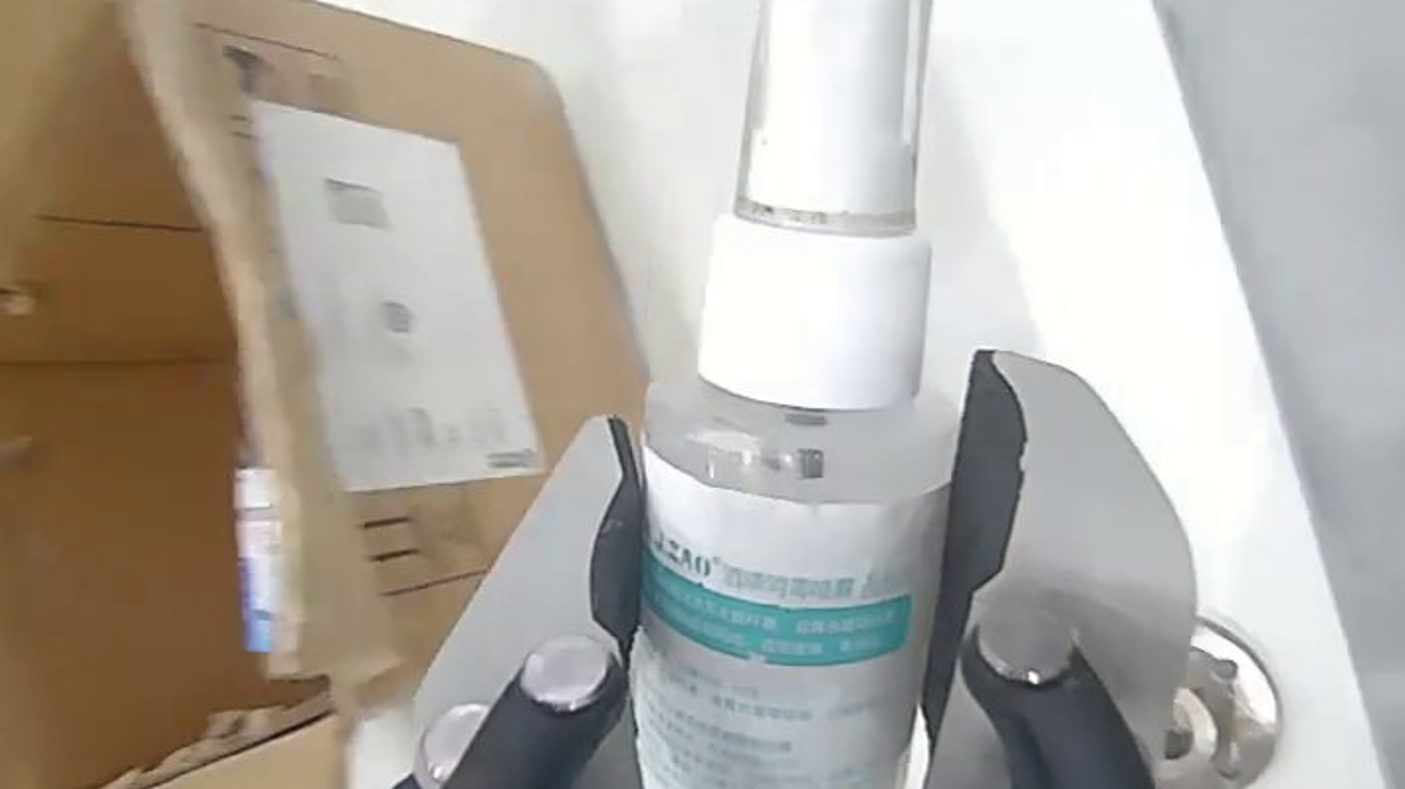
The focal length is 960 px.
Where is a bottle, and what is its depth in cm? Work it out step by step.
Pixel: (801, 466)
Endpoints: (649, 499), (942, 515)
Size in the image = sqrt((942 - 649)^2 + (515 - 499)^2) = 293 px
Actual size ≈ 3.3 cm
Distance from the camera = focal length * actual size / size in the image = 960 * 3.3 / 293 = 10.8 cm
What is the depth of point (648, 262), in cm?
38.9
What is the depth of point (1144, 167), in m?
0.277
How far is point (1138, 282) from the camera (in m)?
0.280
